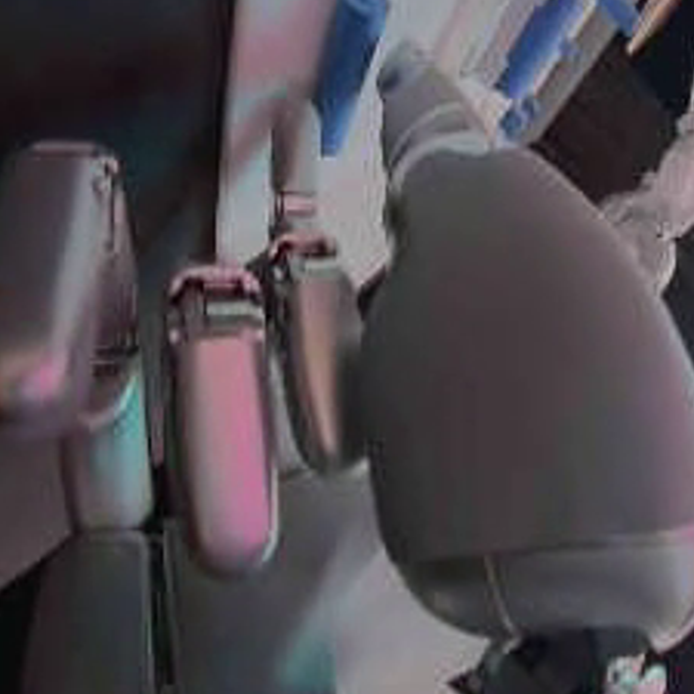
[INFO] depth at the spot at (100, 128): 0.081 m
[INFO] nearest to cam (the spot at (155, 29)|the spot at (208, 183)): the spot at (155, 29)
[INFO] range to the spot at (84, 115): 0.075 m
